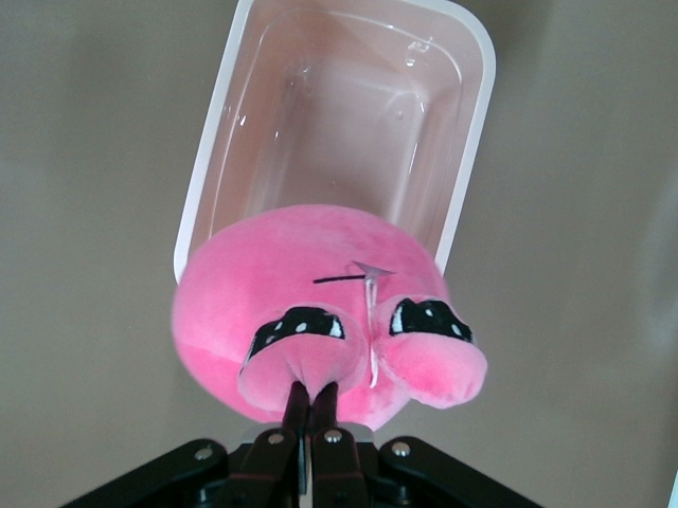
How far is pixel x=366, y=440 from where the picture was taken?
About 12.6cm
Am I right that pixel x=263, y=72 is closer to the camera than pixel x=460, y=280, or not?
Yes
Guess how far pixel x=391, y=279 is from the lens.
About 22.8cm
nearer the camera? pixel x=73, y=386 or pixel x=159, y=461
Pixel x=159, y=461
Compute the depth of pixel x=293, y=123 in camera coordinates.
About 49.5cm
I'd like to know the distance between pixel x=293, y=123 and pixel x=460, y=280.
About 28.3cm
